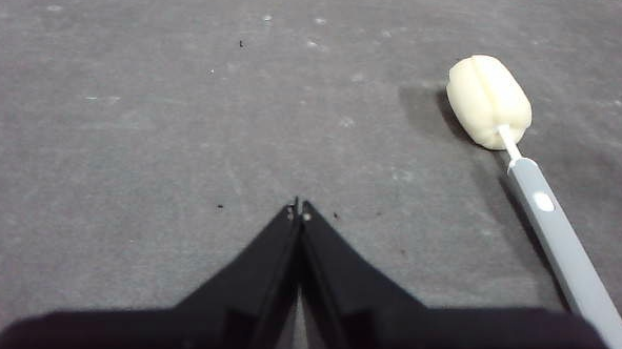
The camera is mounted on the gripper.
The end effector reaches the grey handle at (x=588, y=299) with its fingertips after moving 148 millimeters right, 99 millimeters down and 82 millimeters forward.
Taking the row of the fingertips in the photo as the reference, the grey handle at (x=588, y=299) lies below it.
